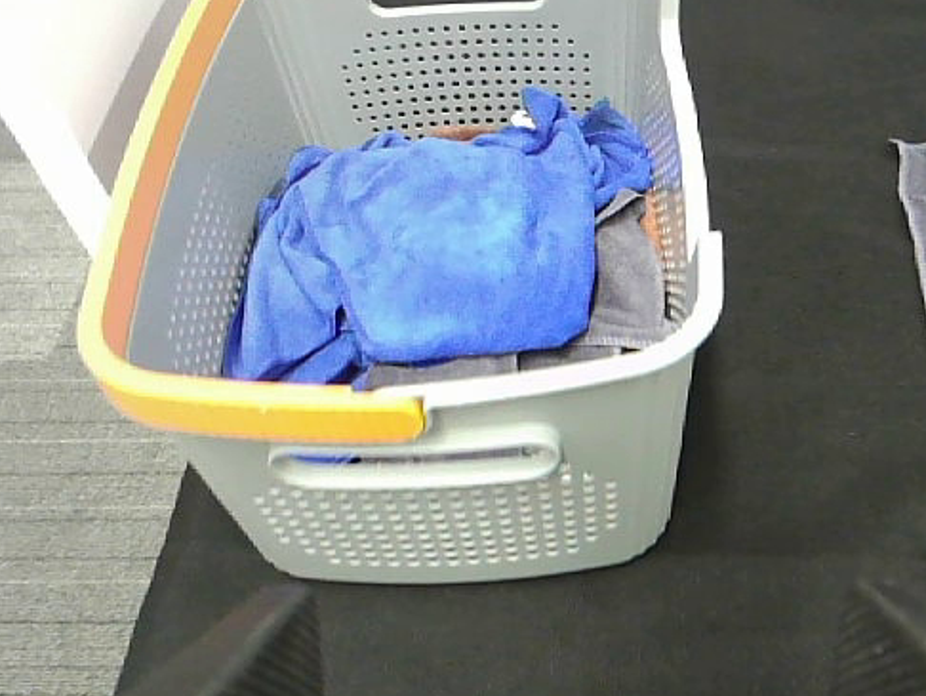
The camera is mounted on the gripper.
> Along the line the hand is pointing, how far ahead of the fingertips does the basket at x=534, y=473 lie?
A. 57.3cm
B. 26.5cm
B
> Compute the lateral displacement of the basket from the center of the fingertips.
left by 1.4cm
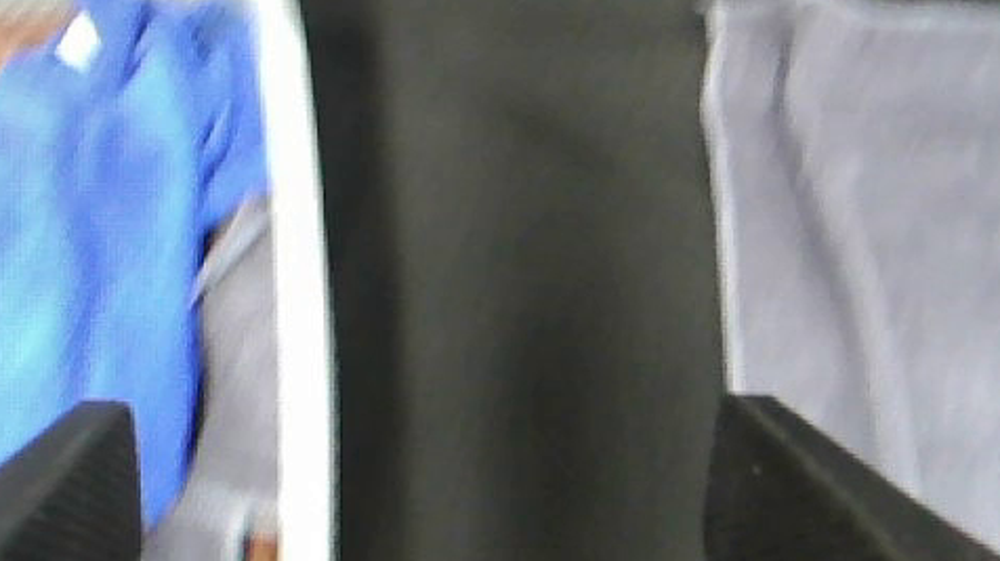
> Along the line the hand is pointing, how far ahead of the fingertips does the greyish-lavender towel at x=904, y=150 lie?
A. 56.7cm
B. 35.4cm
C. 22.1cm
B
> Compute the lateral displacement of the greyish-lavender towel at x=904, y=150 from the center of the fingertips.
A. right by 22.7cm
B. left by 22.7cm
A
